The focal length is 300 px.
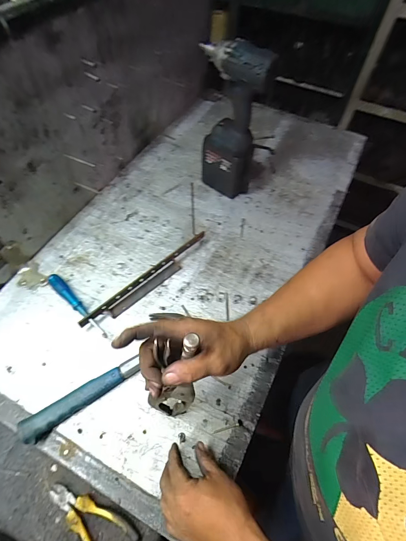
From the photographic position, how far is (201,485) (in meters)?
0.40

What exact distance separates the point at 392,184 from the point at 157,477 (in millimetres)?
1849

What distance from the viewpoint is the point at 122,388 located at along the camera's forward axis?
1.795 feet

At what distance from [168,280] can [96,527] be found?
0.43 meters

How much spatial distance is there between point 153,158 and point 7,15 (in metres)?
0.50

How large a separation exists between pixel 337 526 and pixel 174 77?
973 mm

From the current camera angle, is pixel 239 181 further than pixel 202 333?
Yes

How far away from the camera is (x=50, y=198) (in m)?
0.66

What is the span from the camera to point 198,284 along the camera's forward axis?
673 millimetres

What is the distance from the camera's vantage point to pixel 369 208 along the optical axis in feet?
5.71

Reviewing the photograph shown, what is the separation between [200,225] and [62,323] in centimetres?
38.8

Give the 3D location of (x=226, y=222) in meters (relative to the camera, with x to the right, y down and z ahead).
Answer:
(0.061, -0.124, 0.779)

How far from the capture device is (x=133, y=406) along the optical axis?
535 mm

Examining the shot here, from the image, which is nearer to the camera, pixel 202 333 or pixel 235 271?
pixel 202 333

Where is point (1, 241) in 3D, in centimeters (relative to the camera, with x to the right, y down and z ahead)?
(-39.4, -5.7, 59.3)

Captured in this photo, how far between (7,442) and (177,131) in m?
0.93

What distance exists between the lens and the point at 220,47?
578mm

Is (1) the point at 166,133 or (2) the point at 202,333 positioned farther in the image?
(1) the point at 166,133

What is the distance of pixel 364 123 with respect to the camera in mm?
1516

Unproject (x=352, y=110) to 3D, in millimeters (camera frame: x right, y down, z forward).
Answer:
(722, -775, 1466)

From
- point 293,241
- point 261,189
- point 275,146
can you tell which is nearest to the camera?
point 293,241

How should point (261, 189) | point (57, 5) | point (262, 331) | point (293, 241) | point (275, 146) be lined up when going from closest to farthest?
point (262, 331), point (57, 5), point (293, 241), point (261, 189), point (275, 146)

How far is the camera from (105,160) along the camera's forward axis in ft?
2.52
